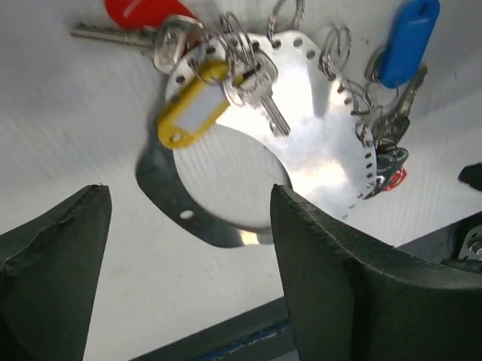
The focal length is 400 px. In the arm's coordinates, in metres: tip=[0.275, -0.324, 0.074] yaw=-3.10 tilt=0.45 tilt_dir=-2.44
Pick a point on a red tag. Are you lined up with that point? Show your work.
Red tag: pixel (142, 2)
Where the gripper would land: (154, 130)
Error right in the image ≈ -0.002 m
Error up in the image ≈ 0.058 m
Image right, in the arm's axes = (cos(yaw), sin(yaw)) = (cos(-3.10), sin(-3.10)) = (-0.999, -0.042)
Image up, in the arm's axes = (-sin(yaw), cos(yaw)) = (0.042, -0.999)
Move = error right * image right + error up * image up = -0.002 * (-0.999, -0.042) + 0.058 * (0.042, -0.999) = (0.004, -0.058) m
Goal = tip + move = (0.275, -0.324) + (0.004, -0.058) = (0.279, -0.382) m
Length of the move = sqrt(0.004^2 + (-0.058)^2) = 0.058 m
Lined up (within 0.02 m)? 0.058 >= 0.02, so no
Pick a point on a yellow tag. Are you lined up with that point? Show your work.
Yellow tag: pixel (193, 111)
Where the gripper would land: (154, 130)
Error right in the image ≈ 0.018 m
Error up in the image ≈ 0.008 m
Image right, in the arm's axes = (cos(yaw), sin(yaw)) = (cos(-3.10), sin(-3.10)) = (-0.999, -0.042)
Image up, in the arm's axes = (-sin(yaw), cos(yaw)) = (0.042, -0.999)
Move = error right * image right + error up * image up = 0.018 * (-0.999, -0.042) + 0.008 * (0.042, -0.999) = (-0.018, -0.009) m
Goal = tip + move = (0.275, -0.324) + (-0.018, -0.009) = (0.257, -0.333) m
Length of the move = sqrt((-0.018)^2 + (-0.009)^2) = 0.02012 m
Lined up (within 0.02 m)? 0.02012 >= 0.02, so no
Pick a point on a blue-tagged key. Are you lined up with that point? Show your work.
Blue-tagged key: pixel (416, 19)
Where the gripper would land: (154, 130)
Error right in the image ≈ 0.126 m
Error up in the image ≈ 0.042 m
Image right, in the arm's axes = (cos(yaw), sin(yaw)) = (cos(-3.10), sin(-3.10)) = (-0.999, -0.042)
Image up, in the arm's axes = (-sin(yaw), cos(yaw)) = (0.042, -0.999)
Move = error right * image right + error up * image up = 0.126 * (-0.999, -0.042) + 0.042 * (0.042, -0.999) = (-0.124, -0.047) m
Goal = tip + move = (0.275, -0.324) + (-0.124, -0.047) = (0.151, -0.371) m
Length of the move = sqrt((-0.124)^2 + (-0.047)^2) = 0.133 m
Lined up (within 0.02 m)? 0.133 >= 0.02, so no
